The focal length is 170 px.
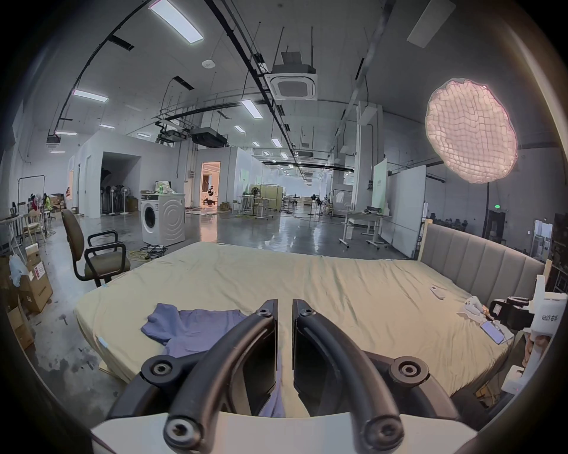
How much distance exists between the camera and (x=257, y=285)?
0.768 metres

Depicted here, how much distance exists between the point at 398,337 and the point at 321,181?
7646 mm

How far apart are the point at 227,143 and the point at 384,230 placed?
7.388 meters

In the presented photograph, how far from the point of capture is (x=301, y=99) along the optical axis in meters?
3.186

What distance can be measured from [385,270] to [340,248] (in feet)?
7.610

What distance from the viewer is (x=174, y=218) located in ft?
7.761

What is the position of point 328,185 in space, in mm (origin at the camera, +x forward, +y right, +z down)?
(7451, 2048, -1955)

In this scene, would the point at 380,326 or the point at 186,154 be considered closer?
the point at 380,326

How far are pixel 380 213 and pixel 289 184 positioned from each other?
496.6cm

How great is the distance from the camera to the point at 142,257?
5.706ft

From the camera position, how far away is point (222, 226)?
14.695 ft

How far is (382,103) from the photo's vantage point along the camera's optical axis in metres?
4.755

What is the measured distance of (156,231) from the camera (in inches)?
83.32

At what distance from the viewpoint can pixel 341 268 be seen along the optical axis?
105.3cm

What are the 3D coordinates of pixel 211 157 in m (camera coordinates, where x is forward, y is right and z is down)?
(6.912, -3.363, -3.262)

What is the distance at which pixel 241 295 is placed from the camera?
0.670 m

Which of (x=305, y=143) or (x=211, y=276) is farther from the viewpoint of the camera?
(x=305, y=143)

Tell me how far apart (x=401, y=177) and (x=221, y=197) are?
22.166 feet

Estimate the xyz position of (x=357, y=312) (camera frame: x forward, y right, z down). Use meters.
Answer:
(0.593, 0.298, 0.347)

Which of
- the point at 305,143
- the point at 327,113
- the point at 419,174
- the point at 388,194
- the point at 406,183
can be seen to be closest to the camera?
the point at 419,174

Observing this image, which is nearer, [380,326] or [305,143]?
[380,326]

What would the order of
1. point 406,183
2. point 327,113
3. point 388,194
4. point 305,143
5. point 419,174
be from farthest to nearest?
1. point 305,143
2. point 327,113
3. point 388,194
4. point 406,183
5. point 419,174

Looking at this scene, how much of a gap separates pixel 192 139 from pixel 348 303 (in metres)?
7.994
